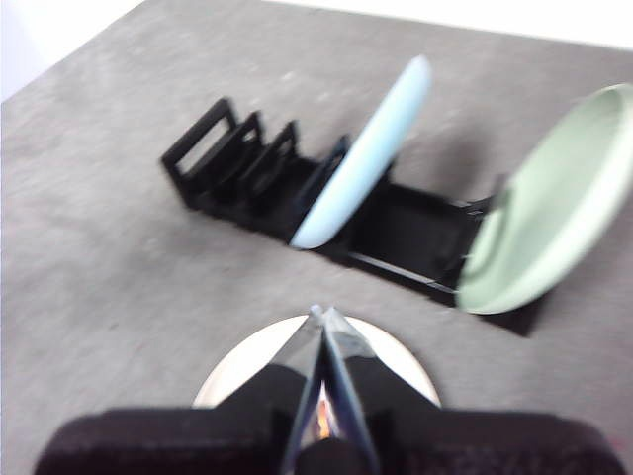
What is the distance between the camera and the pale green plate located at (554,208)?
I'd estimate 35.9cm.

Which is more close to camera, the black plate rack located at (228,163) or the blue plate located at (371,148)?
The blue plate sits closer.

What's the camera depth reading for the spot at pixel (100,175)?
The depth is 59.6cm.

